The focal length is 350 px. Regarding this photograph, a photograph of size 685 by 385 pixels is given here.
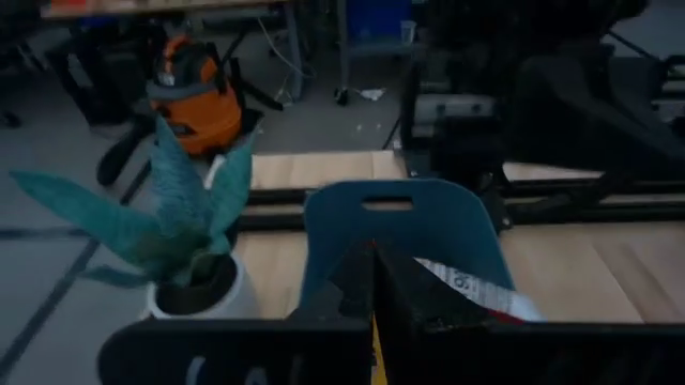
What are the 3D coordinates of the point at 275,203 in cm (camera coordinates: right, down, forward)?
(-9.8, 1.1, 48.7)

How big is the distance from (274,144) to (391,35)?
0.895 meters

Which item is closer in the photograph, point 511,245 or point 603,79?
point 603,79

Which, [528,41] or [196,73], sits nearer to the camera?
[528,41]

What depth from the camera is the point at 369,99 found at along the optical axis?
84.55 inches

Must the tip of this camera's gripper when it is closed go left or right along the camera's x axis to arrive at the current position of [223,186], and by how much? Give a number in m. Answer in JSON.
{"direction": "left", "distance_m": 0.101}

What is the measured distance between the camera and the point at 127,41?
2.057m

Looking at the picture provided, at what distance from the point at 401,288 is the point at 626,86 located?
0.476 ft

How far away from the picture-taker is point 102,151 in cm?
216.0

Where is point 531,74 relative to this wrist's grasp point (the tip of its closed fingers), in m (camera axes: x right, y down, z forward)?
(0.075, -0.075, 0.047)

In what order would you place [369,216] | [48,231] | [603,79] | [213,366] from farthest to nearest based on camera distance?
[48,231], [369,216], [603,79], [213,366]

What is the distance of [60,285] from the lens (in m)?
1.422

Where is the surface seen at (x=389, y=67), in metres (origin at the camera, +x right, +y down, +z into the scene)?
(0.312, -0.913, 2.460)

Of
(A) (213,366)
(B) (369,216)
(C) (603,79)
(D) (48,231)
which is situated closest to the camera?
(A) (213,366)

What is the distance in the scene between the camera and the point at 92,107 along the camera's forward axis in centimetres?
236.4

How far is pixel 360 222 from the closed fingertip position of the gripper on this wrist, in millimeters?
261

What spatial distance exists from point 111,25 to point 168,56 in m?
0.821

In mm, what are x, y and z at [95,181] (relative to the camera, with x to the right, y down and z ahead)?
(-1414, -85, 1946)

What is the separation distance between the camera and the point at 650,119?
13.8cm

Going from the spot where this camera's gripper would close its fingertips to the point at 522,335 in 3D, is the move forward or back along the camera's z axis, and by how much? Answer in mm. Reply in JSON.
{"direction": "back", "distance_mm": 75}

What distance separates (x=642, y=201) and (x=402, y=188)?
34.6 cm

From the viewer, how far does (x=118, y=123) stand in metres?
2.405

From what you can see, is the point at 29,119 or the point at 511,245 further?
the point at 29,119

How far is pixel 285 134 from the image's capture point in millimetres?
1925

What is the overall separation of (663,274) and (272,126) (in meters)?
1.842

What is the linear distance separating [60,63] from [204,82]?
1.248m

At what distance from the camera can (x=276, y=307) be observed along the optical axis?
37.9 cm
